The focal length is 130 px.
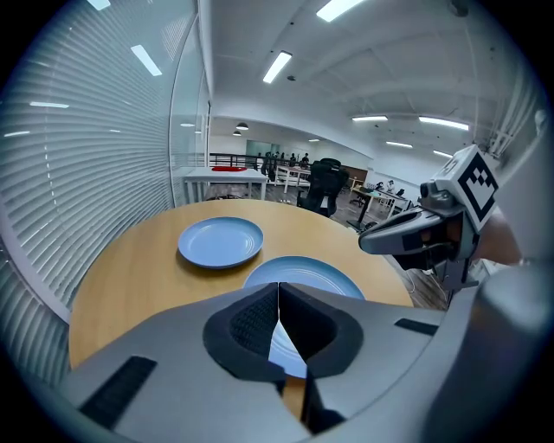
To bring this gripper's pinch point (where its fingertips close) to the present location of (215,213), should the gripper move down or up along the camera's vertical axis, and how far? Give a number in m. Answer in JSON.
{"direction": "up", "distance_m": 0.085}

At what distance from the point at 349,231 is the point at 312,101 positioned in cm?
583.5

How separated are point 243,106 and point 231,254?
5034 mm

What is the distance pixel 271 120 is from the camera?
402.6 cm

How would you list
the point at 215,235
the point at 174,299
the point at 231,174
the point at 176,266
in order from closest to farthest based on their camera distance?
the point at 174,299, the point at 176,266, the point at 215,235, the point at 231,174

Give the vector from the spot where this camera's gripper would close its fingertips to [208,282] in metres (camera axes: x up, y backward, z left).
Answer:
(-0.097, -0.164, 0.174)

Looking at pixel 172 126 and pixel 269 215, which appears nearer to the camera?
pixel 269 215

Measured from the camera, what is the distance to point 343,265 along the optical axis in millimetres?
377

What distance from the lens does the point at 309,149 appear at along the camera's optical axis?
6339 mm

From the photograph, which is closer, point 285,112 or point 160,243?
point 160,243

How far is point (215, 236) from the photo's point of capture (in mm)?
428

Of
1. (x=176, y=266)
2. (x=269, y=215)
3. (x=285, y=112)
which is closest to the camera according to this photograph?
(x=176, y=266)

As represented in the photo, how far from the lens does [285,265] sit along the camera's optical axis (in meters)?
0.328

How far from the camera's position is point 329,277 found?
0.308 meters

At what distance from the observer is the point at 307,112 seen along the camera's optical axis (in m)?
4.202

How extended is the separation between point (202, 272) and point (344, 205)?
15.324ft

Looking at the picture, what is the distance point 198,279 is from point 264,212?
1.423 feet

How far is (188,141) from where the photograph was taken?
1.320 meters

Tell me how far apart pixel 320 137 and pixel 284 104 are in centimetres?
213.0

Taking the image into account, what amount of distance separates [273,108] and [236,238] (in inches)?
205.82

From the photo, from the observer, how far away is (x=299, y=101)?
3.840 metres

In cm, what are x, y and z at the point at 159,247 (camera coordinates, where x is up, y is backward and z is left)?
(-9.1, -33.4, 38.3)

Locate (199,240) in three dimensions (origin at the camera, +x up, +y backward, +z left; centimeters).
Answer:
(-6.8, -39.9, 26.3)

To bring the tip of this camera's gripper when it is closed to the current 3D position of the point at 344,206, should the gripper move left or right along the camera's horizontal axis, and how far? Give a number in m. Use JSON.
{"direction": "right", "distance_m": 2.220}

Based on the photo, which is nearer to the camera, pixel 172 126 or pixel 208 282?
pixel 208 282

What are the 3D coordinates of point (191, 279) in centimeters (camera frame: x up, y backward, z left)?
(-14.7, -27.0, 21.0)

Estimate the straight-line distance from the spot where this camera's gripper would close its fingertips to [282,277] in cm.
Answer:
21.1
